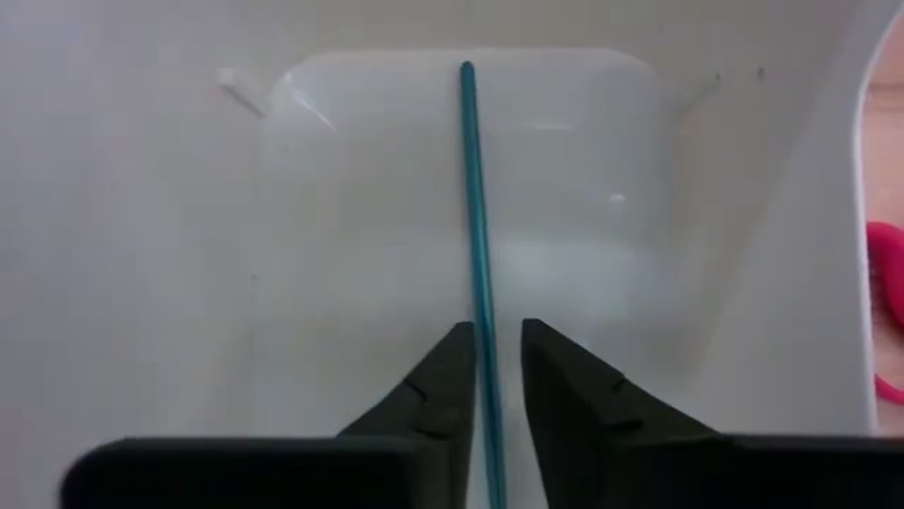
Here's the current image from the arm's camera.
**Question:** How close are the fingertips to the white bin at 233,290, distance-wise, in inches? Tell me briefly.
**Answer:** From the end effector fingertips to the white bin at 233,290 it is 3.2 inches.

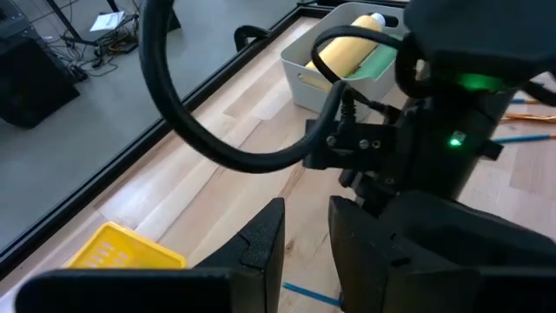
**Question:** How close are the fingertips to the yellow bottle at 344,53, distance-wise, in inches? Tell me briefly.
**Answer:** From the end effector fingertips to the yellow bottle at 344,53 it is 13.1 inches.

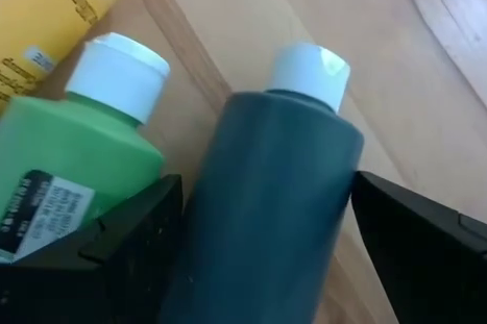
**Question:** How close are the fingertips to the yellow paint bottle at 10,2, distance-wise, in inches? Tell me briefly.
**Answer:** From the end effector fingertips to the yellow paint bottle at 10,2 it is 3.8 inches.

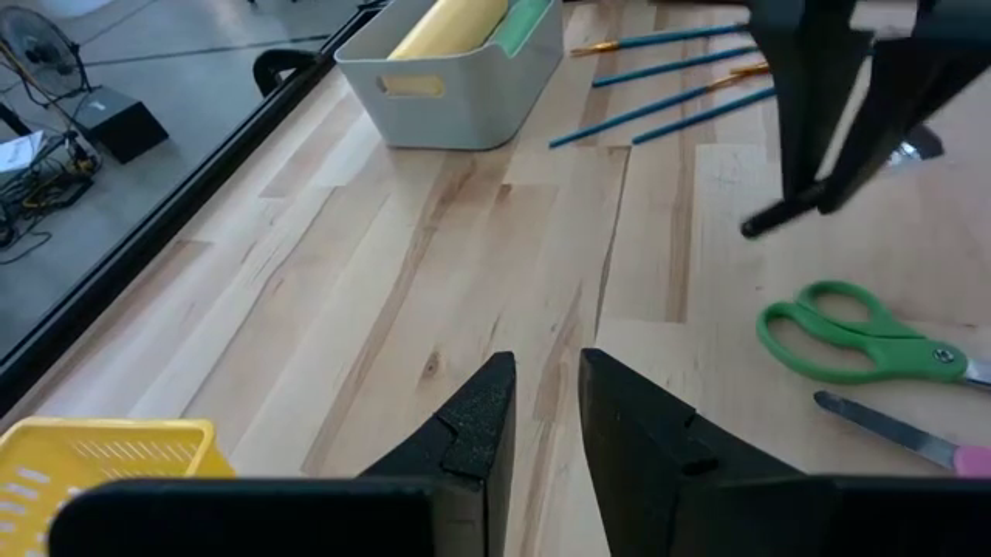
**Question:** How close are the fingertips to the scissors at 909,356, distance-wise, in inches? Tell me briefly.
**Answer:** From the end effector fingertips to the scissors at 909,356 it is 7.7 inches.

